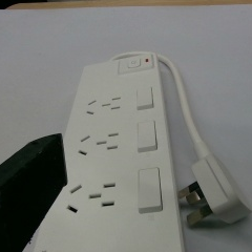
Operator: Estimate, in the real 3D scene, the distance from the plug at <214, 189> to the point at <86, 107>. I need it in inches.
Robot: 5.3 in
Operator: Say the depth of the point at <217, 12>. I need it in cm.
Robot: 33.3 cm
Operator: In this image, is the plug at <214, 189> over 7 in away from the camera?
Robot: No
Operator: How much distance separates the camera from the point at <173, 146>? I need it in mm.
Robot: 192 mm
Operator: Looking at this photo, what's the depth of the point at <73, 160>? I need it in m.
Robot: 0.175 m
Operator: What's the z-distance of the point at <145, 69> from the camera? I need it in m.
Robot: 0.231 m
